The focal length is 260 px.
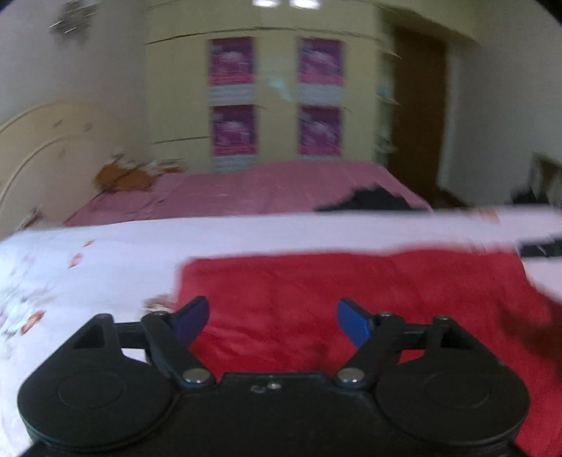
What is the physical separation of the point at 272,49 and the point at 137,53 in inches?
44.20

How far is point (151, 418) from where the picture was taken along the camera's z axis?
0.139 feet

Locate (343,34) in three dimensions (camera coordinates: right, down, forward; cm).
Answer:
(55.9, -175.6, 166.3)

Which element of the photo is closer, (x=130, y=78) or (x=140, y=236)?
(x=140, y=236)

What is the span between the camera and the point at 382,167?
5.508 ft

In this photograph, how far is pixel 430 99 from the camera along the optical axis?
2333 mm

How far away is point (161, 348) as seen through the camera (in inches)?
2.85

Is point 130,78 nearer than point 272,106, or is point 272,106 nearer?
point 130,78

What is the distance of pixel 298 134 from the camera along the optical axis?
2088mm

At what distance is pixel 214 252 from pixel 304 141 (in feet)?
6.511

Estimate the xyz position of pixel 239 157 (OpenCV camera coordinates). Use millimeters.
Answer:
(-330, -710, 2139)

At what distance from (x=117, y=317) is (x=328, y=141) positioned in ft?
7.214

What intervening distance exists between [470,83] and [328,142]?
6.556 feet

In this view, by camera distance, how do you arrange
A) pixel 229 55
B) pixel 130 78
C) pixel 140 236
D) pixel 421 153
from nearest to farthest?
pixel 140 236, pixel 130 78, pixel 229 55, pixel 421 153

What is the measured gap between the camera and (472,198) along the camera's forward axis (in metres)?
2.335

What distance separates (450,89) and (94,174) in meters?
3.656

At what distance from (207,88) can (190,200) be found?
118.4 centimetres

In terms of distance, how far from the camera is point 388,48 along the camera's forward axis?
205.0 cm

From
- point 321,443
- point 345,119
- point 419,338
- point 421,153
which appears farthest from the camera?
point 421,153

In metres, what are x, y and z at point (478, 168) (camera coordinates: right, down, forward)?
(2.210, -0.799, 2.162)

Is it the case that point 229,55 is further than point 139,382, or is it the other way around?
point 229,55

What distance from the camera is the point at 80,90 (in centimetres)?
95.7

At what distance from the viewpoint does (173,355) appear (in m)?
0.069
